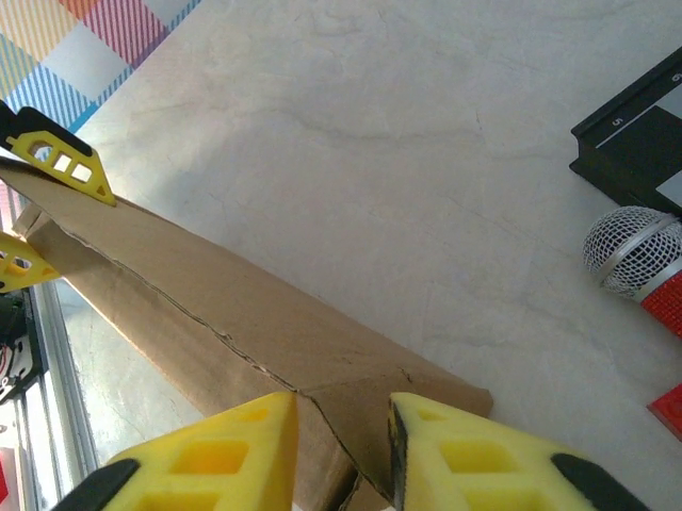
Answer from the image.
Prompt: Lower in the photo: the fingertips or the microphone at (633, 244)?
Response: The fingertips are lower in the photo.

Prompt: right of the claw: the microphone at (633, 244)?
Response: Yes.

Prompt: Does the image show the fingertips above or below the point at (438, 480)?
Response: In the image, the fingertips are above the point at (438, 480).

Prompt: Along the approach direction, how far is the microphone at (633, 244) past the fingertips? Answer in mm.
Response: Around 125 millimetres forward.

